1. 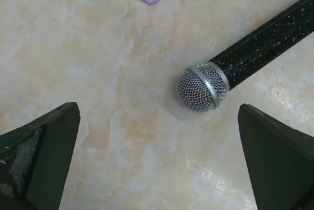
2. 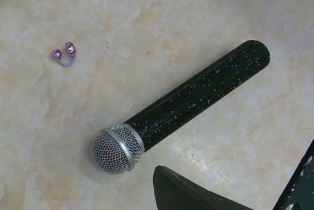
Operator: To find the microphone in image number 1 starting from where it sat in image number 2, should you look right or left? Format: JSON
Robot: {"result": "right"}
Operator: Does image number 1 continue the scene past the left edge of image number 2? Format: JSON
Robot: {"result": "yes"}
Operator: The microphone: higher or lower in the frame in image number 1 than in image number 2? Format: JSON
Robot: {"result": "higher"}
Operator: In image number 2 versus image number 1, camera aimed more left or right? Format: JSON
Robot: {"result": "right"}
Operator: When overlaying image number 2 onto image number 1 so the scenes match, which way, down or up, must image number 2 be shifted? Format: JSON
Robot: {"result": "up"}
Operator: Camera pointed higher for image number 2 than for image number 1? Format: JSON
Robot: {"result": "yes"}
